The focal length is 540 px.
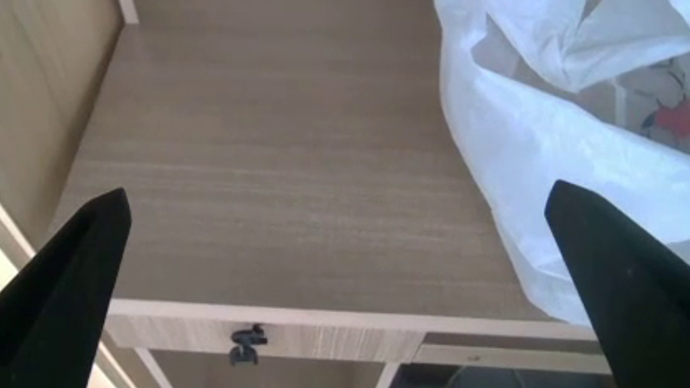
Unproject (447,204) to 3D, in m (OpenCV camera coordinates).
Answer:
(0.087, 0.011, 0.484)

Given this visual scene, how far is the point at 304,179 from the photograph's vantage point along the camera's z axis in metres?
0.48

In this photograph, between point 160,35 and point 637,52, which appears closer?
point 637,52

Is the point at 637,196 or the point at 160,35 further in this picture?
the point at 160,35

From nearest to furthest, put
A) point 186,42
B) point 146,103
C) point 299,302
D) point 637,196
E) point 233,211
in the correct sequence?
1. point 637,196
2. point 299,302
3. point 233,211
4. point 146,103
5. point 186,42

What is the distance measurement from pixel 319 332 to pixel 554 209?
378 millimetres

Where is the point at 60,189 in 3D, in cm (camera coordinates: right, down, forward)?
(-26.7, -0.4, 49.1)

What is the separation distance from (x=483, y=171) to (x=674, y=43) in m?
0.23

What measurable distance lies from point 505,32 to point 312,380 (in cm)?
69.5

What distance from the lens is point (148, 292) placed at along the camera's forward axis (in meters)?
0.40

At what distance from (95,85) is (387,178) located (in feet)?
1.02

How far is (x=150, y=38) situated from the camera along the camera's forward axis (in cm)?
58.0

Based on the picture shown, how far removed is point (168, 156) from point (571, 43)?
0.37 m

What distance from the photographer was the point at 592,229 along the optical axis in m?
0.12

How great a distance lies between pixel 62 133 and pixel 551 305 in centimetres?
44.0

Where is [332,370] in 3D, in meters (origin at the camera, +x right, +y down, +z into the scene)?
(-0.022, 0.323, 0.983)

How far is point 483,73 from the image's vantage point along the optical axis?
1.093 feet

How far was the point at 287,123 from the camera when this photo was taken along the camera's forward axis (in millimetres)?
524

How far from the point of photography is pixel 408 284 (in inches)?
17.01

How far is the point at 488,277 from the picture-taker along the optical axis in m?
0.44

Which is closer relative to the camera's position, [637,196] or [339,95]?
[637,196]

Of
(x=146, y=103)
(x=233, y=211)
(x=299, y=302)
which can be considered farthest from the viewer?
(x=146, y=103)

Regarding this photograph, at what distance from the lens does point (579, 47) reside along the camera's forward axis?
0.51 meters
